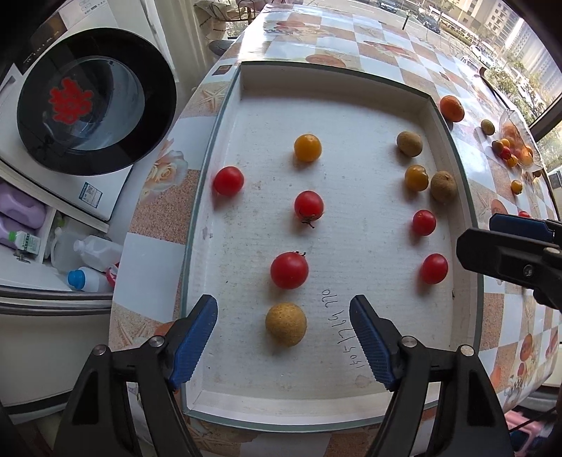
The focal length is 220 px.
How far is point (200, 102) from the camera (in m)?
0.188
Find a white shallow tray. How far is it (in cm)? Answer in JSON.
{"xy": [246, 386], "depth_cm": 12.3}
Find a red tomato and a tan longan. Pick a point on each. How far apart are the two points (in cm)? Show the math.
Red tomato: pixel (289, 270), depth ≈ 12.3 cm
Tan longan: pixel (285, 324), depth ≈ 11.4 cm
Gap in the image plane ≈ 3.0 cm
Depth gap = 12.3 - 11.4 = 0.9 cm
Distance = √(gap in the image plane² + depth gap²) = √(3.0² + 0.9²) = 3.1 cm
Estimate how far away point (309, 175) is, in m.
0.160
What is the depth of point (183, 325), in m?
0.082
